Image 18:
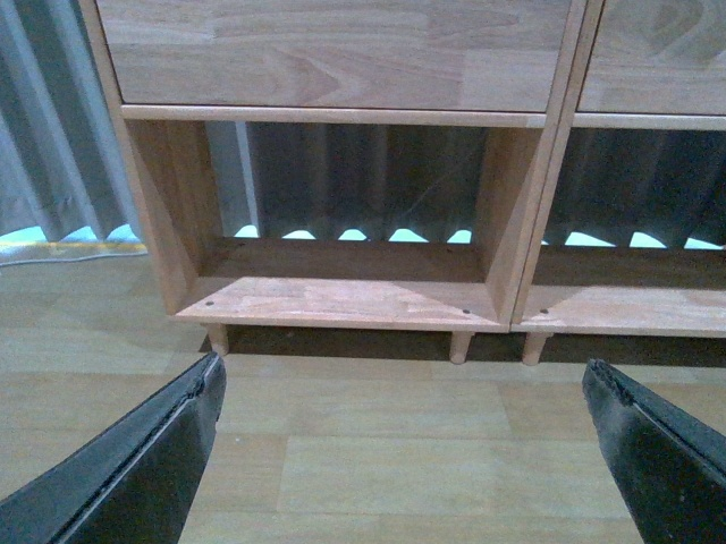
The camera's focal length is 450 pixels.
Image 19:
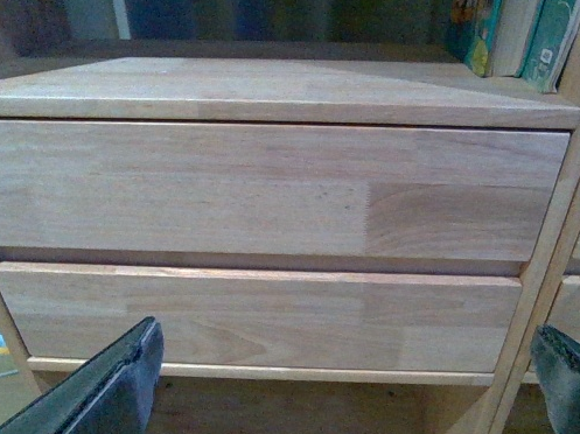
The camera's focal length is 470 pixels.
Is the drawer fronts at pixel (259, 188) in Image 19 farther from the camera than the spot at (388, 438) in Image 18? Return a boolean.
false
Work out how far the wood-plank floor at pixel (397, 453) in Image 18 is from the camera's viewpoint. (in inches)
27.1
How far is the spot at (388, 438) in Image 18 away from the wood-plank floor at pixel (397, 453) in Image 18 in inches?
1.1
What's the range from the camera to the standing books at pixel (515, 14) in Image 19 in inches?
17.3
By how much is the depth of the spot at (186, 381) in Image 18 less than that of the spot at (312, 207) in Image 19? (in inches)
13.8
